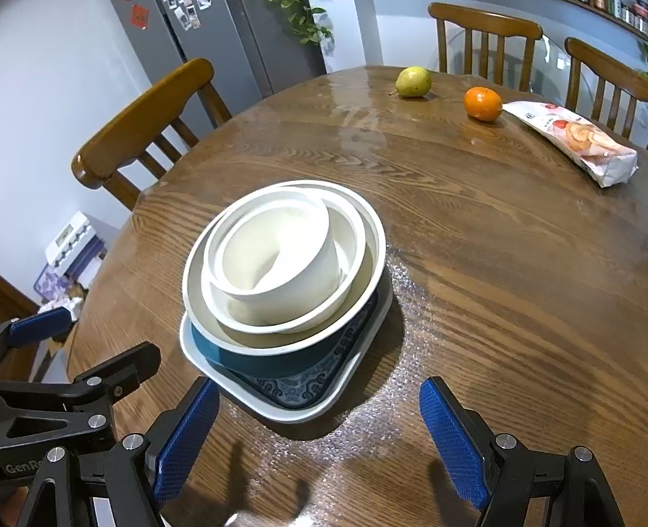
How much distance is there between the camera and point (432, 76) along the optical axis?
0.515 metres

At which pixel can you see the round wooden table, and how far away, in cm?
(518, 267), 22.7 cm

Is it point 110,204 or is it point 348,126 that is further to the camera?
point 110,204

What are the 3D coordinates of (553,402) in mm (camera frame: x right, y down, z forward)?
(171, 96, 155)

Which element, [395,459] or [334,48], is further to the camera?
[334,48]

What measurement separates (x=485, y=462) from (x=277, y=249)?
189mm

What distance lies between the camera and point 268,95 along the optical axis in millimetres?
1154

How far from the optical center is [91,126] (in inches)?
45.73

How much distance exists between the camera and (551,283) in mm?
211

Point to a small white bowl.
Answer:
(284, 258)

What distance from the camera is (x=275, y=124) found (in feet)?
1.534

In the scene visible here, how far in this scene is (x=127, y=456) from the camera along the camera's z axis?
58 mm

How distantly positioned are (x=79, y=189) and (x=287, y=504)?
179.9 centimetres

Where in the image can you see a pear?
(413, 82)

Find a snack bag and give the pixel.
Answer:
(576, 141)

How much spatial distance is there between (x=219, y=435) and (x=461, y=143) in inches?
16.61

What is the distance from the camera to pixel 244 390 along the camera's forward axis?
7.55 inches

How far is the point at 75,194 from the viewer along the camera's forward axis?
120.7 cm

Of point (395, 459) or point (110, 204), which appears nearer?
point (395, 459)

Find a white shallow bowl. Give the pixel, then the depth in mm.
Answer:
(352,238), 186 mm

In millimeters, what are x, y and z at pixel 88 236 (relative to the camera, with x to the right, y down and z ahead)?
(-1181, -178, 1173)

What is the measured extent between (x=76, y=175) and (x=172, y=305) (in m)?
0.299
